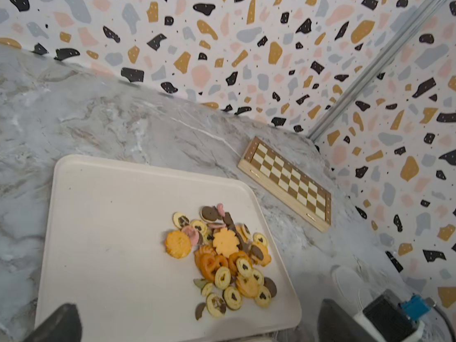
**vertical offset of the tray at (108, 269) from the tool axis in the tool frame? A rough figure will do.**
The gripper should go 19 centimetres down.

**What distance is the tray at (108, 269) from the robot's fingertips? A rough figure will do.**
Around 29 centimetres to the tray at (108, 269).

